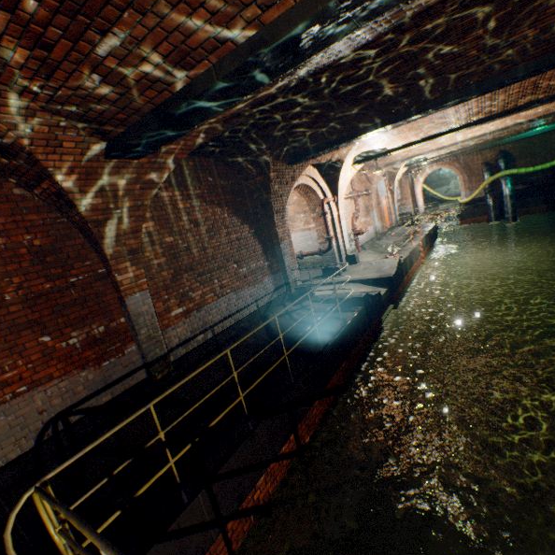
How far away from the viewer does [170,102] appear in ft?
10.9

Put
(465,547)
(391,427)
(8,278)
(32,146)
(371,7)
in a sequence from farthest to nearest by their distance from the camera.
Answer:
(391,427) → (465,547) → (8,278) → (32,146) → (371,7)

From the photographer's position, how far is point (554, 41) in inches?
187

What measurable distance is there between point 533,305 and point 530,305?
0.70 feet

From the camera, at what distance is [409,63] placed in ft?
15.7

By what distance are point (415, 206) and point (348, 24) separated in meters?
30.1

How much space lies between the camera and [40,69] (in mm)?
2713

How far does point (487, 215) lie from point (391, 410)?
20.9 meters

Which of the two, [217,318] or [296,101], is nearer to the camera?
[296,101]

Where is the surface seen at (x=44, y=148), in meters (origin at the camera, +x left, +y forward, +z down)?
(2.79, 3.62, -1.54)

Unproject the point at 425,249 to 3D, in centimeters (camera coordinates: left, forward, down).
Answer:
(-896, 1804, -171)

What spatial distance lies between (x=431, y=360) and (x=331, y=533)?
9.39 meters

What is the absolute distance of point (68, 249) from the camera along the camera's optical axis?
186 inches

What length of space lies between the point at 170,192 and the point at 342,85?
153 inches

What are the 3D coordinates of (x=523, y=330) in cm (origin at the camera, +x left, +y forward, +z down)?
(-1225, 1475, 264)

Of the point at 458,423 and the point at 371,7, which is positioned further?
the point at 458,423

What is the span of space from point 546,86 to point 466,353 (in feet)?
34.4

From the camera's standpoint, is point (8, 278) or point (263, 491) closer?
point (8, 278)

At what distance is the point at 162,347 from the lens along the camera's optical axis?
565 cm

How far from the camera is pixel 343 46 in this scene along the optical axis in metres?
3.54

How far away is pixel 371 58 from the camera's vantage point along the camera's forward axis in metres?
4.32

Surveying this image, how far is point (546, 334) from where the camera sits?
14.1 m

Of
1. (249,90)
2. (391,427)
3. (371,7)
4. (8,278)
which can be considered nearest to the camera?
(371,7)
